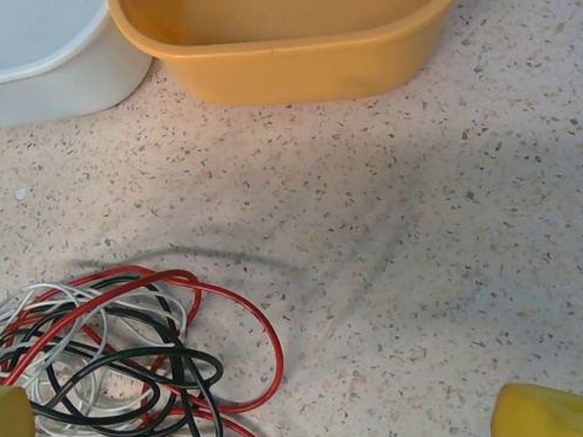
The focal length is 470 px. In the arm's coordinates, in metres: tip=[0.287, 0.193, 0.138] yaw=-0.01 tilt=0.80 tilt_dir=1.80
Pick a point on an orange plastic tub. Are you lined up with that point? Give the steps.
Orange plastic tub: pixel (256, 26)
Going straight down, the gripper lands at: (326, 397)
Offset right in the image ≈ -0.028 m
Offset up in the image ≈ 0.203 m
Image right, in the arm's axes = (cos(yaw), sin(yaw)) = (cos(-0.01), sin(-0.01)) = (1.000, -0.010)
Image up, in the arm's axes = (-sin(yaw), cos(yaw)) = (0.010, 1.000)
Move = offset right × image right + offset up × image up = -0.028 × (1.000, -0.010) + 0.203 × (0.010, 1.000) = (-0.026, 0.203) m
New position = tip + move = (0.287, 0.193) + (-0.026, 0.203) = (0.261, 0.396) m
Distance to move = √((-0.026)² + 0.203²) = 0.205 m
Lined up (within 0.02 m)? 0.205 ≥ 0.02, so no
